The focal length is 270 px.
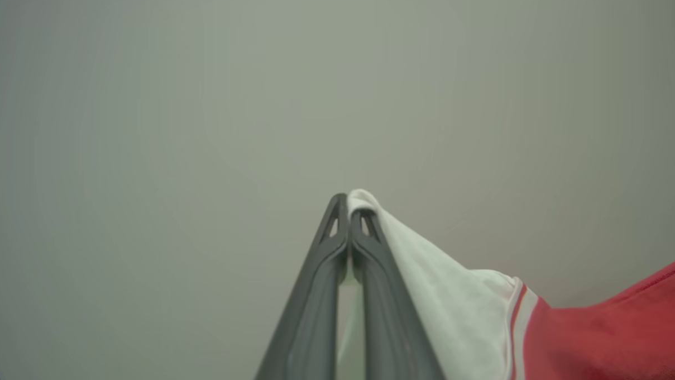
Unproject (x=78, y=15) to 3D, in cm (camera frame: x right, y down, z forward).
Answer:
(-37.7, -25.3, 36.4)

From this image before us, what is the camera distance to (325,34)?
399 millimetres

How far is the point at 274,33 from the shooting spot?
1.294 feet

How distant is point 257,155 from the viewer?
462mm

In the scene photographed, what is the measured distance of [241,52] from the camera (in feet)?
1.289

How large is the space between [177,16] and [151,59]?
0.072 meters

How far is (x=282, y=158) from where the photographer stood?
1.531 ft

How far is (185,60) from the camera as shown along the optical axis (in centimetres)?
38.8

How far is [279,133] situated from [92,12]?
0.316 m

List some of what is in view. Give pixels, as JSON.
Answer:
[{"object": "garment", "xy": [610, 338]}]

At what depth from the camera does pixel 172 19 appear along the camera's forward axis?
1.228 ft

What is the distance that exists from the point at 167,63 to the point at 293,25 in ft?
0.634

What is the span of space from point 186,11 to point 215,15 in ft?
0.137

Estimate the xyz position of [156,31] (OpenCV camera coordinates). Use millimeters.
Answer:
(-261, -229, 374)

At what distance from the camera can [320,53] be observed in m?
0.408
